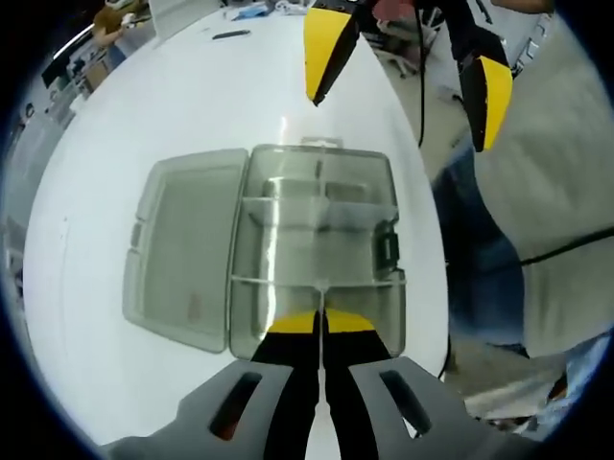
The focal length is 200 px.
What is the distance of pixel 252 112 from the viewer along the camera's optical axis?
23.4 centimetres

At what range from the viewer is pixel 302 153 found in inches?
6.45

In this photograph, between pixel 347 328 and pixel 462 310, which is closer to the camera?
pixel 347 328

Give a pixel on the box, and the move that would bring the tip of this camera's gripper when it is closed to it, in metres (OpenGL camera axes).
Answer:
[317,249], offset (0.004, 0.027, -0.055)

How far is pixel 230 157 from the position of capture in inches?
6.53

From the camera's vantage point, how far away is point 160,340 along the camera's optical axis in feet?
0.427

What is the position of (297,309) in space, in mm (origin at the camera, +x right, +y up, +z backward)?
(-15, -72, -160)

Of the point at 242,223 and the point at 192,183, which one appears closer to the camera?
the point at 242,223

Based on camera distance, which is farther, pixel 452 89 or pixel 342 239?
pixel 452 89

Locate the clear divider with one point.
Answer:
(317, 280)

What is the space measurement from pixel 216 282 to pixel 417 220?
20.3 centimetres

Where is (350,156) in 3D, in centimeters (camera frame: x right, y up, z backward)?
(3.0, 5.7, -16.6)

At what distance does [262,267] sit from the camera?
0.169 m

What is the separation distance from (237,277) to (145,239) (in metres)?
0.125

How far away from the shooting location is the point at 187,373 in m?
0.123

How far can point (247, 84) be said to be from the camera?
25.8 centimetres

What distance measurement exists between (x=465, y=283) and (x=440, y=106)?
2238mm

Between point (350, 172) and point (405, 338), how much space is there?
163 millimetres

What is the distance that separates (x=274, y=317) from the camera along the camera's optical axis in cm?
15.6
